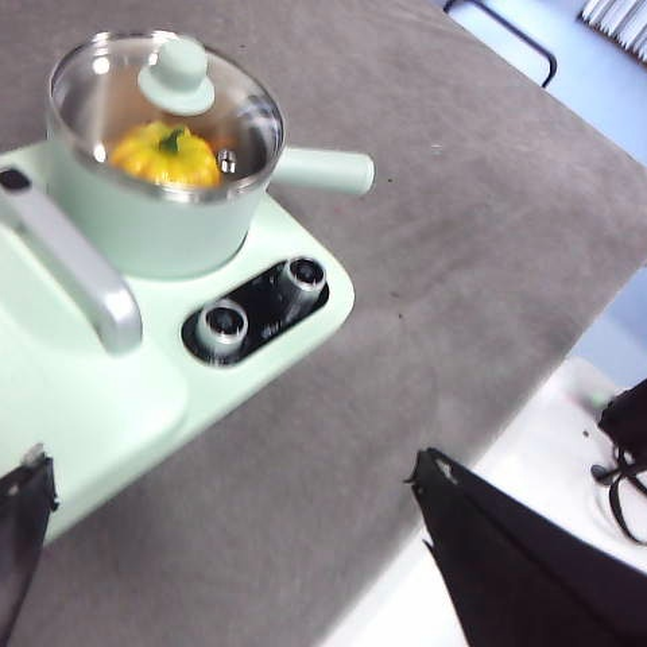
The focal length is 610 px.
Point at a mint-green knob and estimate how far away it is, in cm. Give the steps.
Position in the image: (177, 84)
Edge pixels: (167, 42), (182, 114)
Apparent size = sqrt((182 - 167)**2 + (114 - 42)**2) = 74 px
True size ~ 4.3 cm
Distance = focal length * true size / apparent size = 610 * 4.3 / 74 = 35.4 cm
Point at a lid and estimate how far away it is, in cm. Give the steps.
Position in the image: (116, 84)
Edge pixels: (53, 70), (276, 157)
Apparent size = sqrt((276 - 53)**2 + (157 - 70)**2) = 239 px
True size ~ 15.4 cm
Distance = focal length * true size / apparent size = 610 * 15.4 / 239 = 39.3 cm
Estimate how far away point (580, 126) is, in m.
0.837
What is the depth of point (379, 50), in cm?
80.5
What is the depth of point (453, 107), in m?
0.777
